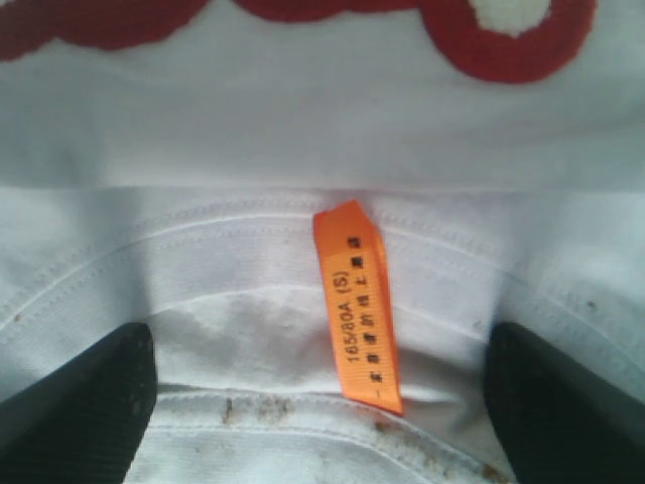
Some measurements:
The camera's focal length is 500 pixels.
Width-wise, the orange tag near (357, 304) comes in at 1.4 cm.
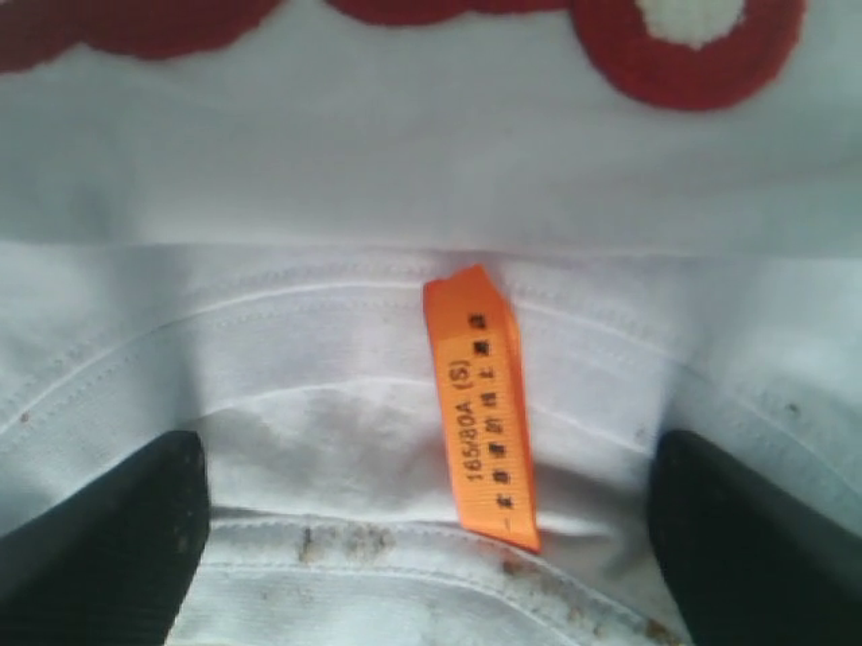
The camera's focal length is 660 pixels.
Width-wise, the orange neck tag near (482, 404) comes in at 1.4 cm.
